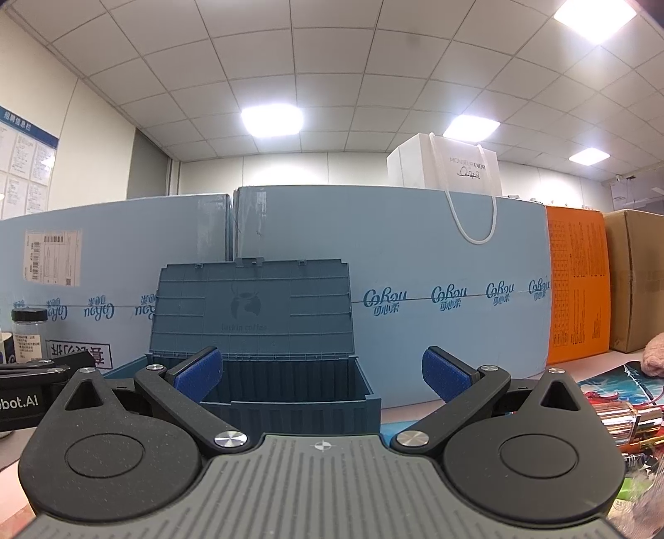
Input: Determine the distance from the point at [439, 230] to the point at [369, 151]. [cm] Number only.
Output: 414.2
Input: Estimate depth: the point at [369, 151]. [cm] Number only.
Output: 410.6
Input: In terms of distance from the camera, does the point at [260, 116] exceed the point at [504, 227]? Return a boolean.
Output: true
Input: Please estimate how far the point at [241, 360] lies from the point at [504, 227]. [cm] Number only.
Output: 38.2
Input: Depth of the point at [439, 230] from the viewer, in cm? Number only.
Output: 36.9
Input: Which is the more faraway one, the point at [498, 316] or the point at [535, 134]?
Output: point at [535, 134]
